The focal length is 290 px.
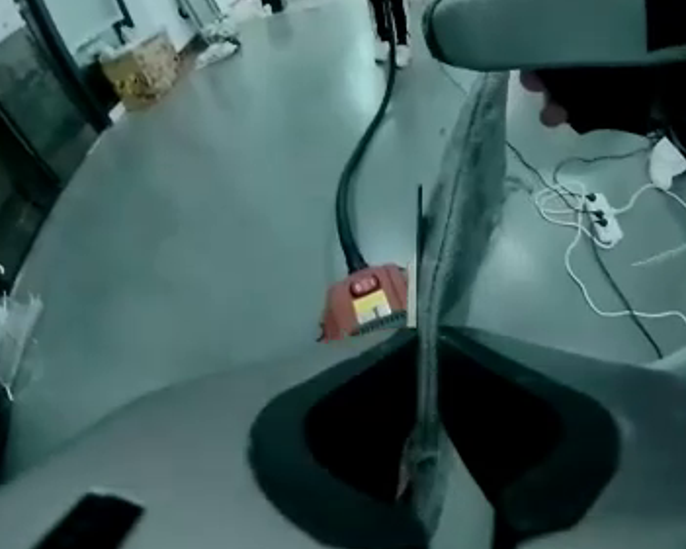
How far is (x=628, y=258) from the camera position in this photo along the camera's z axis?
0.833m

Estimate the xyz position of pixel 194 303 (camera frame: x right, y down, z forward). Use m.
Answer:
(-0.620, 0.141, 1.270)

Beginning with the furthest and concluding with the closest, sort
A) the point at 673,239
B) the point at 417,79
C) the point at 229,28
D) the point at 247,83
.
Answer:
the point at 229,28
the point at 247,83
the point at 417,79
the point at 673,239

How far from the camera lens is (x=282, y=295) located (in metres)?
1.187

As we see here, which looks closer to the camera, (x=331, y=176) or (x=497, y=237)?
(x=497, y=237)

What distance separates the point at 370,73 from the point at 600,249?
1823 mm

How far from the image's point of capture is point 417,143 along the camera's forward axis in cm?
135.4

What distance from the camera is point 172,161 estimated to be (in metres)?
1.762

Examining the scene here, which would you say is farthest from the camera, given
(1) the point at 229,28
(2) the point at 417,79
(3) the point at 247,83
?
(1) the point at 229,28

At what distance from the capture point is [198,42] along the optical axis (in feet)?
9.113

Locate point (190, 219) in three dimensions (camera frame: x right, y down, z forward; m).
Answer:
(-0.783, -0.241, 1.486)

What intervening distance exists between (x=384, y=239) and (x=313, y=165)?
1.950ft

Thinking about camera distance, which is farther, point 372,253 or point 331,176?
point 331,176

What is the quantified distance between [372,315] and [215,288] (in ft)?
3.010

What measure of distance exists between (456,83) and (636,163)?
1199mm

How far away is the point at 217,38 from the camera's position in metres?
2.596

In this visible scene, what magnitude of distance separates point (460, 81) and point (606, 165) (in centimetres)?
106.5

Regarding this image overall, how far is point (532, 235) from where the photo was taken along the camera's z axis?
3.316 feet

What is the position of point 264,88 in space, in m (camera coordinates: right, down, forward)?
(-0.655, -1.329, 1.946)

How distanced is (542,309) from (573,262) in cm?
23.9

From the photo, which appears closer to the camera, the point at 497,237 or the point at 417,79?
the point at 497,237

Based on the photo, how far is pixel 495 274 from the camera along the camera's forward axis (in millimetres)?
1000

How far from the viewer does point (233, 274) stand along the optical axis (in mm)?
1285
